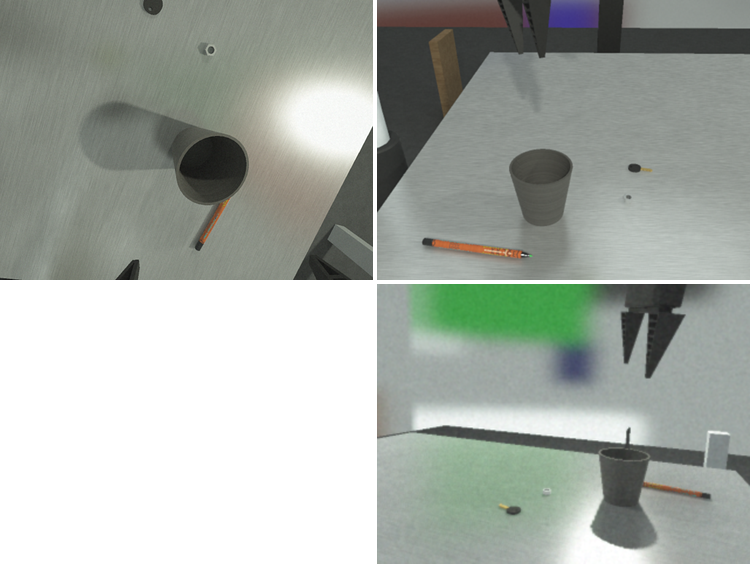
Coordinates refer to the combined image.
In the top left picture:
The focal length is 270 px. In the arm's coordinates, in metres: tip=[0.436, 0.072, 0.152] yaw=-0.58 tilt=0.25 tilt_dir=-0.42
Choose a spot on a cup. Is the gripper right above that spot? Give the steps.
Cup: pixel (208, 165)
Spot straight below the gripper: (160, 147)
Gap right in the picture ≈ 0.061 m
Gap up in the picture ≈ -0.027 m
Picture right, in the arm's axes = (cos(yaw), sin(yaw)) = (cos(-0.58), sin(-0.58)) = (0.836, -0.548)
Picture up, in the arm's axes = (-sin(yaw), cos(yaw)) = (0.548, 0.836)
Move = gap right × picture right + gap up × picture up = 0.061 × (0.836, -0.548) + (-0.027) × (0.548, 0.836) = (0.036, -0.056) m
Target = tip + move = (0.436, 0.072) + (0.036, -0.056) = (0.472, 0.016) m
Distance to move = √(0.036² + (-0.056)²) = 0.067 m
Lined up (within 0.02 m)? 0.067 ≥ 0.02, so no
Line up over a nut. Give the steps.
Nut: pixel (213, 49)
Spot straight below the gripper: (160, 147)
Gap right in the picture ≈ 0.071 m
Gap up in the picture ≈ 0.120 m
Picture right, in the arm's axes = (cos(yaw), sin(yaw)) = (cos(-0.58), sin(-0.58)) = (0.836, -0.548)
Picture up, in the arm's axes = (-sin(yaw), cos(yaw)) = (0.548, 0.836)
Move = gap right × picture right + gap up × picture up = 0.071 × (0.836, -0.548) + 0.120 × (0.548, 0.836) = (0.125, 0.061) m
Target = tip + move = (0.436, 0.072) + (0.125, 0.061) = (0.561, 0.133) m
Distance to move = √(0.125² + 0.061²) = 0.139 m
Already lined up (within 0.02 m)? 0.139 ≥ 0.02, so no
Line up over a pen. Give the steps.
Pen: pixel (211, 224)
Spot straight below the gripper: (160, 147)
Gap right in the picture ≈ 0.068 m
Gap up in the picture ≈ -0.125 m
Picture right, in the arm's axes = (cos(yaw), sin(yaw)) = (cos(-0.58), sin(-0.58)) = (0.836, -0.548)
Picture up, in the arm's axes = (-sin(yaw), cos(yaw)) = (0.548, 0.836)
Move = gap right × picture right + gap up × picture up = 0.068 × (0.836, -0.548) + (-0.125) × (0.548, 0.836) = (-0.012, -0.142) m
Target = tip + move = (0.436, 0.072) + (-0.012, -0.142) = (0.424, -0.070) m
Distance to move = √((-0.012)² + (-0.142)²) = 0.143 m
Already lined up (within 0.02 m)? 0.143 ≥ 0.02, so no
